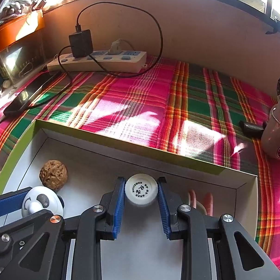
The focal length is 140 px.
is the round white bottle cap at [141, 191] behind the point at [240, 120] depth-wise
No.
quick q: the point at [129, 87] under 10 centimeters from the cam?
No.
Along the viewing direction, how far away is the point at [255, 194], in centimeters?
8.5 centimeters.
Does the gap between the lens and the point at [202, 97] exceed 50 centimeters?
No.
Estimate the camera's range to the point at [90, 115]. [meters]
0.186 meters.
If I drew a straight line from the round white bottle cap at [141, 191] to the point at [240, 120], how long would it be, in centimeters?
19.5 centimeters.
